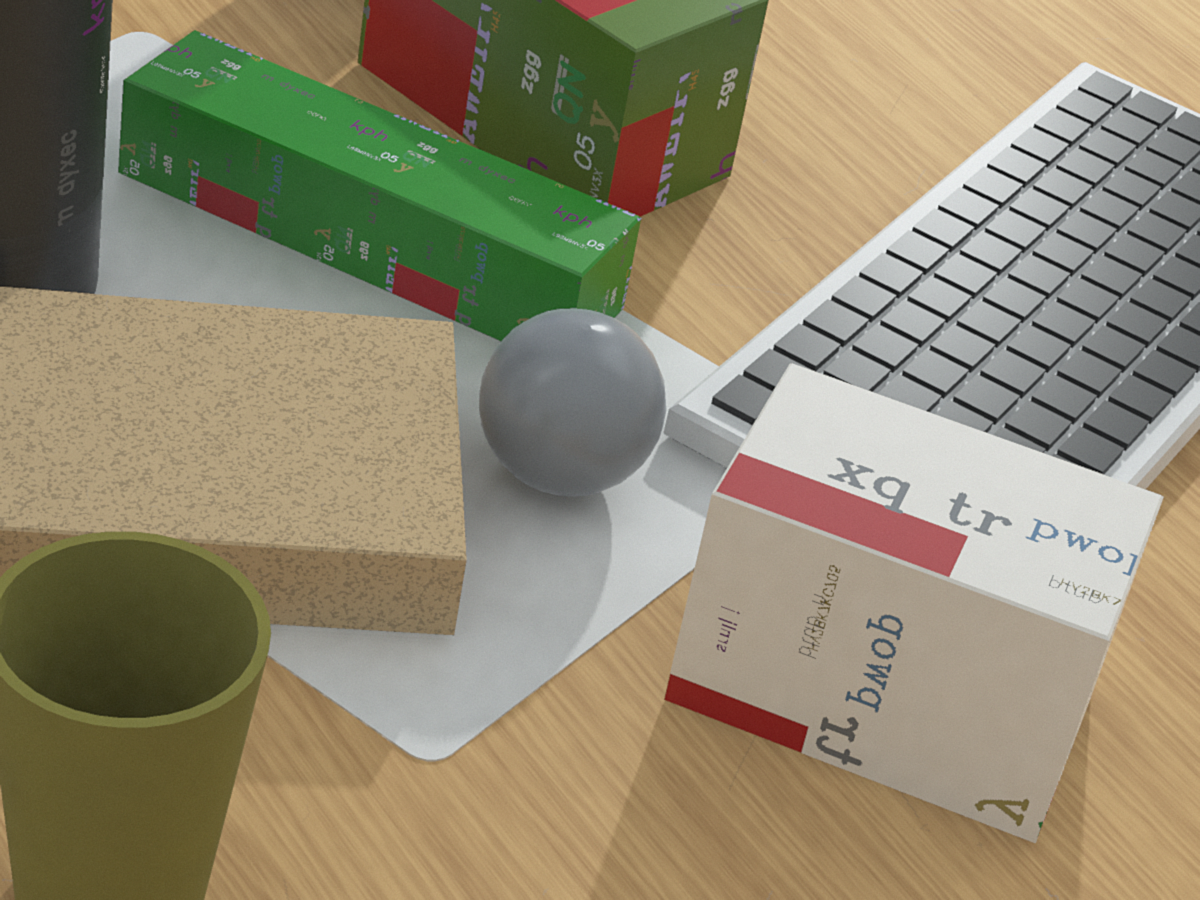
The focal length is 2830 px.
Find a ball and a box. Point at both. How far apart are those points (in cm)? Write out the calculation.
Ball: pixel (572, 402), depth ≈ 82.6 cm
Box: pixel (369, 190), depth ≈ 91.2 cm
Gap across the image ≈ 9.6 cm
Depth gap = 91.2 - 82.6 = 8.6 cm
Total distance = sqrt(gap across the image^2 + depth gap^2) = sqrt(9.6^2 + 8.6^2) = 12.9 cm
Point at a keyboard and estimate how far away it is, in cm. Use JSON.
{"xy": [1016, 294], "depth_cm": 95.7}
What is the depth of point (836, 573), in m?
0.753
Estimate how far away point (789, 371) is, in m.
0.800
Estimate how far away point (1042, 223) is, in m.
0.995
